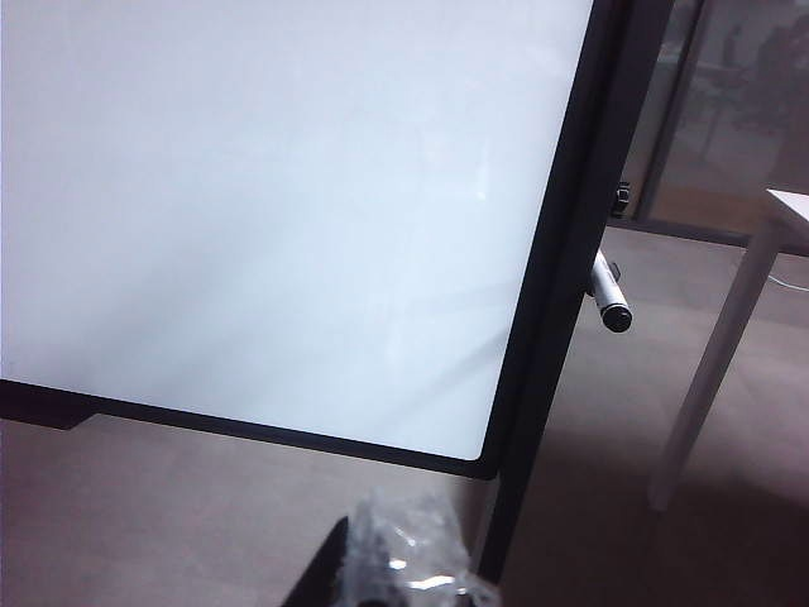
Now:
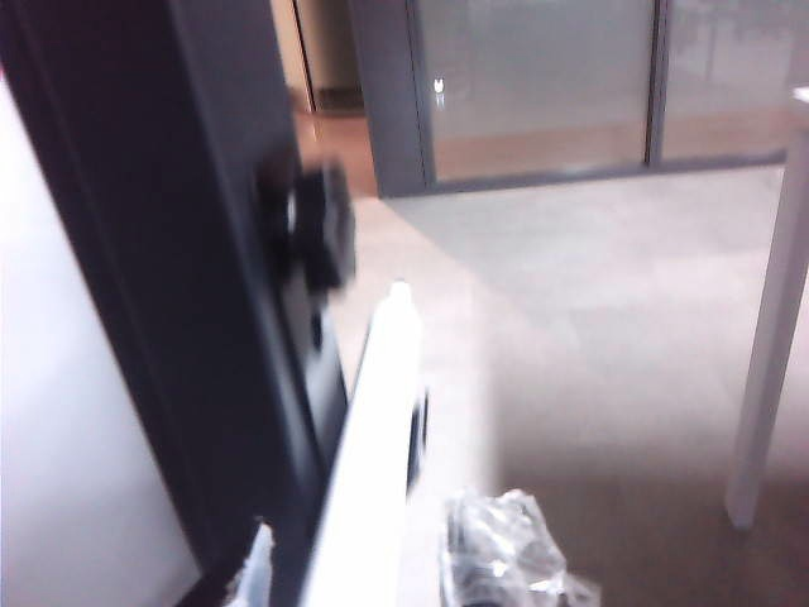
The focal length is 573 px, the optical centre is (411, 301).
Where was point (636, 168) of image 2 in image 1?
[626, 221]
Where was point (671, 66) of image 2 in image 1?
[675, 138]
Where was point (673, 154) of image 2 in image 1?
[659, 216]
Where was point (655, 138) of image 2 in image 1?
[647, 197]
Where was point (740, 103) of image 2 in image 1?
[725, 184]
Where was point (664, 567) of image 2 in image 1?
[592, 526]
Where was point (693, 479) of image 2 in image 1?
[625, 471]
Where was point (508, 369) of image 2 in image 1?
hidden
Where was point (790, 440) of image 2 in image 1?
[707, 458]
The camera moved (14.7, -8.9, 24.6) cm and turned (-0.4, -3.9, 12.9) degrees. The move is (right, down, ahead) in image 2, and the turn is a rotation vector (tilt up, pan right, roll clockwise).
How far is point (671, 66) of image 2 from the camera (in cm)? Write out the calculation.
Match in image 1: (675, 138)
Lens distortion: small
Without the rotation = (675, 138) rotated by (0.4, 3.9, -12.9) degrees = (679, 67)
Parallax in x = 679 - 671 = 8 px, too small to triangulate
Depth ≈ 253.6 cm
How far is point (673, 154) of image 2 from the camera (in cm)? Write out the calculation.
Match in image 1: (659, 216)
Lens distortion: small
Without the rotation = (659, 216) rotated by (0.4, 3.9, -12.9) degrees = (680, 150)
Parallax in x = 680 - 673 = 7 px, too small to triangulate
Depth ≈ 272.8 cm
